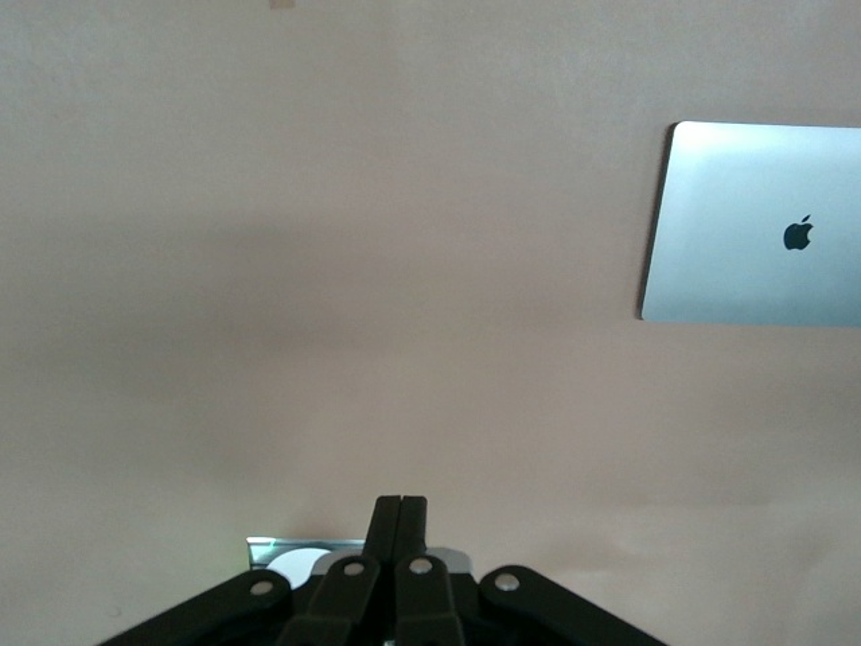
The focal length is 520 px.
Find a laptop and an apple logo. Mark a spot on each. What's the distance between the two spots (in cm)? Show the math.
Laptop: at (758, 238), depth ≈ 55.4 cm
Apple logo: at (797, 238), depth ≈ 55.4 cm
Offset across the image ≈ 4.3 cm
Depth offset = 55.4 − 55.4 = 0.0 cm
Total distance = √(offset across the image² + depth offset²) = √(4.3² + 0.0²) = 4.3 cm
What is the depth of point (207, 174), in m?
0.528
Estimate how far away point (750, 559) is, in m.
0.722
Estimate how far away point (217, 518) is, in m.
0.684
